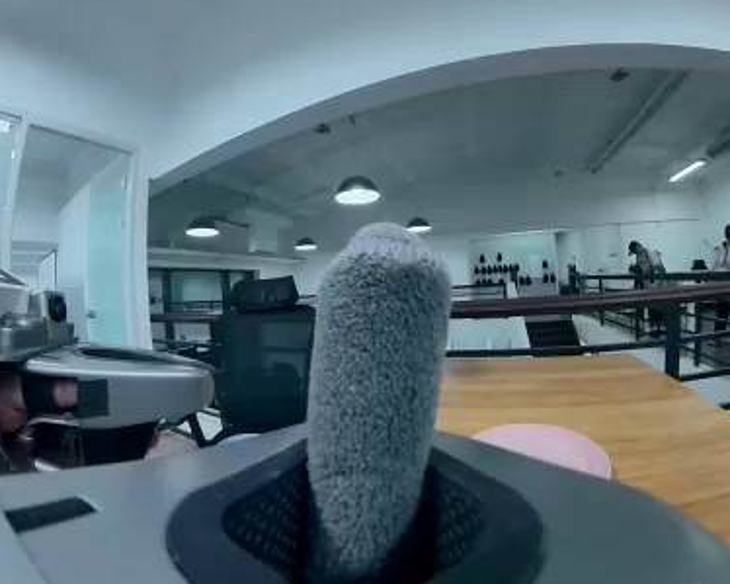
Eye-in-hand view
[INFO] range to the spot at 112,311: 7.0 feet
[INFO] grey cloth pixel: 375,370
